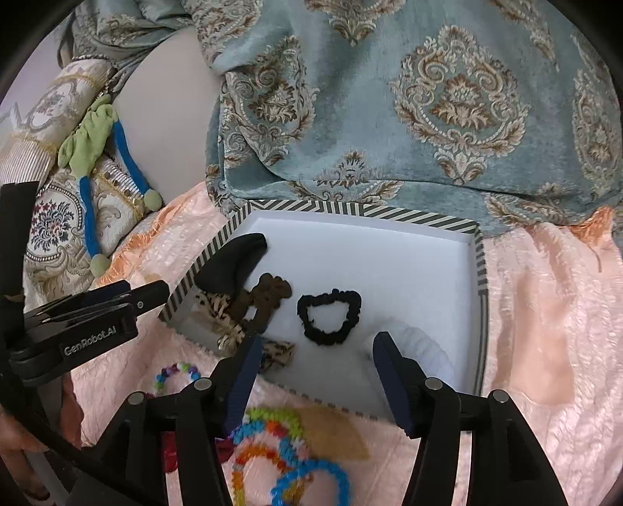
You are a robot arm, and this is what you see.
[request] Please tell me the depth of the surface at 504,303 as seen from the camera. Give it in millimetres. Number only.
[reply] 192
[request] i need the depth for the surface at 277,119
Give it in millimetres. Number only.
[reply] 355
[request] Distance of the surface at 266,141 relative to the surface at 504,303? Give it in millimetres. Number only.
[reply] 417
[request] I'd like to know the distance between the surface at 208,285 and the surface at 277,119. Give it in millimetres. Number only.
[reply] 309
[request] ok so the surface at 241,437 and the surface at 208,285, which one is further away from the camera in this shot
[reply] surface at 208,285
